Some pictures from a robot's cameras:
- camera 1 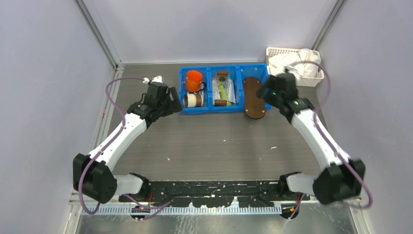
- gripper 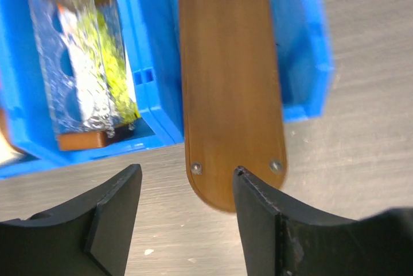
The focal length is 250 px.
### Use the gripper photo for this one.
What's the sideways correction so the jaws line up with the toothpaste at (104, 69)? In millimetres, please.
Left: 101 mm.

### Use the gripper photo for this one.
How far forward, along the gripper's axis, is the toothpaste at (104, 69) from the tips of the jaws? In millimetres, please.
178 mm.

